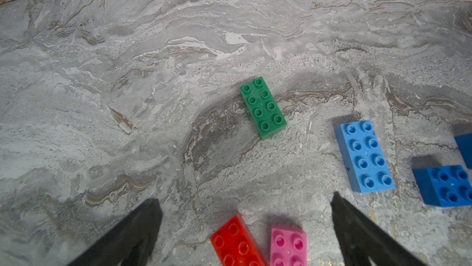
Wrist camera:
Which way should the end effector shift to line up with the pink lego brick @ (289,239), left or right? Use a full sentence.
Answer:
In the photo, the pink lego brick @ (289,239) is found to the right of the gripper.
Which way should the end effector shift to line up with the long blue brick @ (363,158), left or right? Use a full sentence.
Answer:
In the photo, the long blue brick @ (363,158) is found to the right of the gripper.
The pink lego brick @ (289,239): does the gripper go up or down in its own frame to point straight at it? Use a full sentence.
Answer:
In the gripper's frame, pointing straight at the pink lego brick @ (289,239) requires the gripper to move down.
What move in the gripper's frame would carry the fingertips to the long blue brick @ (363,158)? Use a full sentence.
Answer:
The TCP reaches the long blue brick @ (363,158) after a tool-frame translation of 11.6 cm to the right, 3.7 cm down and 7.7 cm forward.
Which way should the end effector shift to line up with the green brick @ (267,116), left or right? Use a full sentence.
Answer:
In the photo, the green brick @ (267,116) is found to the right of the gripper.
